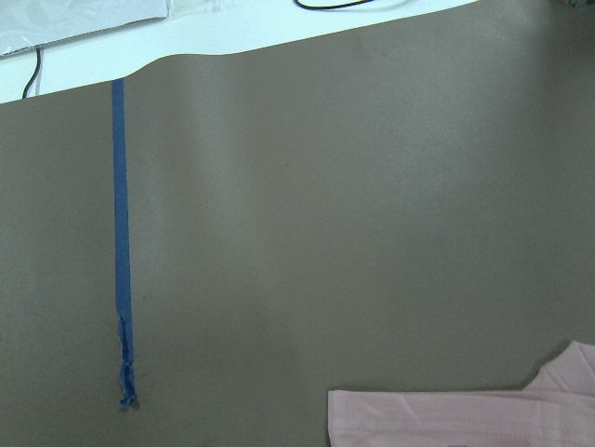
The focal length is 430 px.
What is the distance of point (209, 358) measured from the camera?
0.849 ft

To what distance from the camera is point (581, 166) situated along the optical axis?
0.29m

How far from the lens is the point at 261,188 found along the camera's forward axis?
0.996 ft

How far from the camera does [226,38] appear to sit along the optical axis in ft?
1.67

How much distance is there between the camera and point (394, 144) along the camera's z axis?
1.016 feet

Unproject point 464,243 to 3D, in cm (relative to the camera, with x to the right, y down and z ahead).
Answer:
(10.5, 1.1, 27.4)

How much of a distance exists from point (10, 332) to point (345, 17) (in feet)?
1.51

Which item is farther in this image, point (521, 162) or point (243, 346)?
point (521, 162)

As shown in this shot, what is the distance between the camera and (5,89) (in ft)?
1.66

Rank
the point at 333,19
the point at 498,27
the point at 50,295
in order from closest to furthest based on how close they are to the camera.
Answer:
the point at 50,295 → the point at 498,27 → the point at 333,19

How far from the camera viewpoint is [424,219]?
283 mm

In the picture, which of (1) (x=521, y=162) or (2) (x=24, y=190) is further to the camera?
(2) (x=24, y=190)

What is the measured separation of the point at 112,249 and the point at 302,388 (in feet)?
0.52

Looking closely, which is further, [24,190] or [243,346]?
[24,190]

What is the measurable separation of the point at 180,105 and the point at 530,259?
272mm

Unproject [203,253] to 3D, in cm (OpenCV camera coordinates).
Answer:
(-6.3, 1.8, 28.7)

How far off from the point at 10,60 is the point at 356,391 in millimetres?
557

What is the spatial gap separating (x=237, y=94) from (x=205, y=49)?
20.4 cm

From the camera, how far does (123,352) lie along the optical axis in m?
0.26

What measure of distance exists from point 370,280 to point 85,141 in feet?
0.79

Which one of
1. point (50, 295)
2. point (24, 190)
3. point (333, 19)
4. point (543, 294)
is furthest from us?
point (333, 19)

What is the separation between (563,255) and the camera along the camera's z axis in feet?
0.87

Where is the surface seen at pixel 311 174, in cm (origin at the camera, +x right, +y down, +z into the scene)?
(1.0, -3.6, 30.5)
